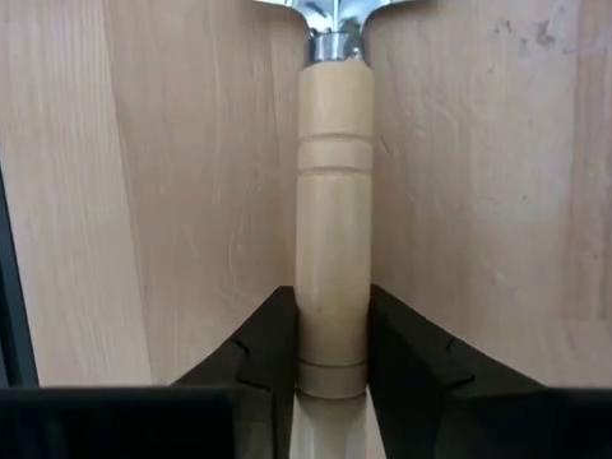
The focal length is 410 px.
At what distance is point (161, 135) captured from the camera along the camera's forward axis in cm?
10.8

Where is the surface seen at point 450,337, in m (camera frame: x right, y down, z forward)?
(0.026, 0.019, 0.076)

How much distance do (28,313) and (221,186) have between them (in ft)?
0.26

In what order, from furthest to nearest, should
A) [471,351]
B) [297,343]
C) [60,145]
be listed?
[60,145]
[297,343]
[471,351]

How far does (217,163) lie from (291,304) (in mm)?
42

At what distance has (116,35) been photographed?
104mm

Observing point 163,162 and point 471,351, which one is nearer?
point 471,351

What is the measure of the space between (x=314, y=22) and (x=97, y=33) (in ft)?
0.19

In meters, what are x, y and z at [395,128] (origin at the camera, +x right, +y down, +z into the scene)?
(0.021, -0.024, 0.098)

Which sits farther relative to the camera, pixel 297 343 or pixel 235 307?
pixel 235 307

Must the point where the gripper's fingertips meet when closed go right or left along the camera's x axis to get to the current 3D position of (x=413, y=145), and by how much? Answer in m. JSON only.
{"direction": "right", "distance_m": 0.020}

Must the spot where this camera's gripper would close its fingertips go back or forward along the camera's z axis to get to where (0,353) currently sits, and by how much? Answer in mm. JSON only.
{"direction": "forward", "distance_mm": 23}

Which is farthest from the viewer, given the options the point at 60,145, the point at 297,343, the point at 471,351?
the point at 60,145

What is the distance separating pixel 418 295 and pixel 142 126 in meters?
0.09

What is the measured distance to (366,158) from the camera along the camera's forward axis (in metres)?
0.09

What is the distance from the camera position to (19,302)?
0.13 metres

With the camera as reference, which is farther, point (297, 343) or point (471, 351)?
point (297, 343)

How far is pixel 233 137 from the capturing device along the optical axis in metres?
0.10

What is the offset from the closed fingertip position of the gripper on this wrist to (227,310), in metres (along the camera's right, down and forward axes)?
(-0.027, 0.004, 0.006)

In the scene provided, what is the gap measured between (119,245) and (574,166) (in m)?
0.12

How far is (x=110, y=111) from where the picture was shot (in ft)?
0.36

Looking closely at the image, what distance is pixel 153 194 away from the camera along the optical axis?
112 millimetres

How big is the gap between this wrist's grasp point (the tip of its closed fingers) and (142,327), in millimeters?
56

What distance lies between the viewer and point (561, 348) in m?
0.10

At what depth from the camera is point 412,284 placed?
105 mm

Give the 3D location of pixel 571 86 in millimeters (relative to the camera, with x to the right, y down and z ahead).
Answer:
(57, -31, 91)
